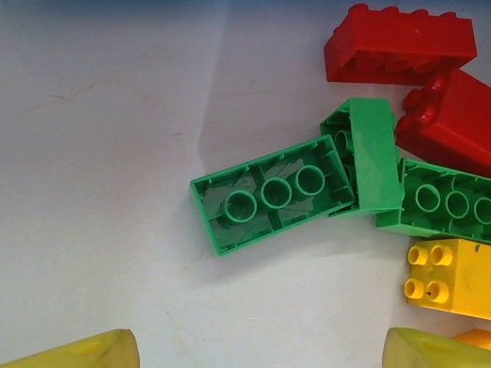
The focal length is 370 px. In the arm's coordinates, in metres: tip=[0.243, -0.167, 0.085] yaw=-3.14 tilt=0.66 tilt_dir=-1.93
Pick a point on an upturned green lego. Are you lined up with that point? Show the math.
Upturned green lego: at (272, 193)
Going straight down, the gripper lands at: (218, 316)
Offset right in the picture ≈ 0.020 m
Offset up in the picture ≈ 0.052 m
Picture right, in the arm's axes = (cos(yaw), sin(yaw)) = (cos(-3.14), sin(-3.14)) = (-1.000, -0.002)
Picture up, in the arm's axes = (-sin(yaw), cos(yaw)) = (0.002, -1.000)
Move = offset right * picture right + offset up * picture up = 0.020 * (-1.000, -0.002) + 0.052 * (0.002, -1.000) = (-0.020, -0.052) m
Target = tip + move = (0.243, -0.167) + (-0.020, -0.052) = (0.223, -0.219) m
Length of the move = sqrt((-0.020)^2 + (-0.052)^2) = 0.056 m
Lined up (within 0.02 m)? 0.056 >= 0.02, so no
